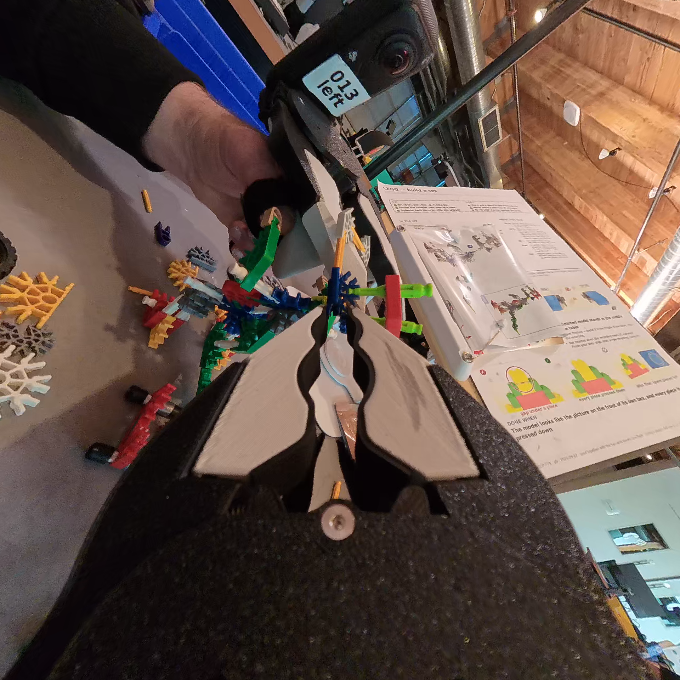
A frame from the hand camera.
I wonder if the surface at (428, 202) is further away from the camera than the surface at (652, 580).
no
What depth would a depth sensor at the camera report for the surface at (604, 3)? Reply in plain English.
The depth of the surface at (604, 3) is 2.833 metres.
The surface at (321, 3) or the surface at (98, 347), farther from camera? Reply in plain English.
Between the surface at (98, 347) and the surface at (321, 3), the one that lies farther from the camera is the surface at (321, 3).
